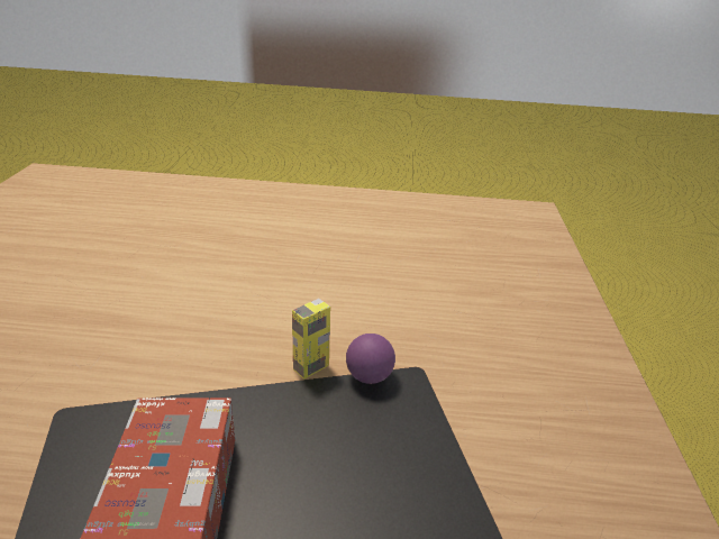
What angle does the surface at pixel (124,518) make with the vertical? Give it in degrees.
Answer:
90°.
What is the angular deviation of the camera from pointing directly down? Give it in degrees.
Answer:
58°.
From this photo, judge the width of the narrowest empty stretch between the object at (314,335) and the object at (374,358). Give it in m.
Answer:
0.02 meters.
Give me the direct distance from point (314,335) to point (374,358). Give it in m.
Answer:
0.07 meters.
